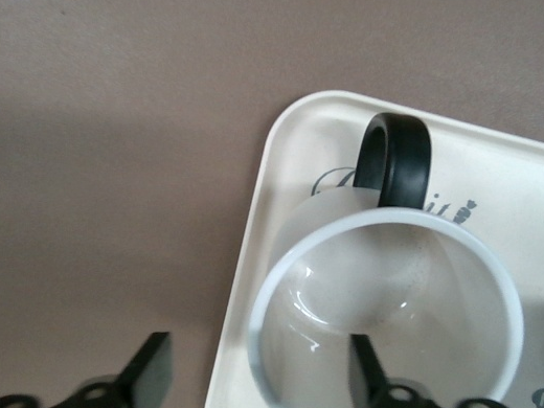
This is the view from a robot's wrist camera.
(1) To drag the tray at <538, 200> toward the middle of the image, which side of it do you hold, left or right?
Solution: Left.
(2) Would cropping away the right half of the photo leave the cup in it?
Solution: No.
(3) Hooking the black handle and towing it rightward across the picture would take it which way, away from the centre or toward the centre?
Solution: Away from the centre.
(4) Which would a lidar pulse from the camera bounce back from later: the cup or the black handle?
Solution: The cup.
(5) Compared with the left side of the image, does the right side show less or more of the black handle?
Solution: More.
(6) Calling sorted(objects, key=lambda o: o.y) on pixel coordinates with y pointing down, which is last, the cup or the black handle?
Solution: The cup.
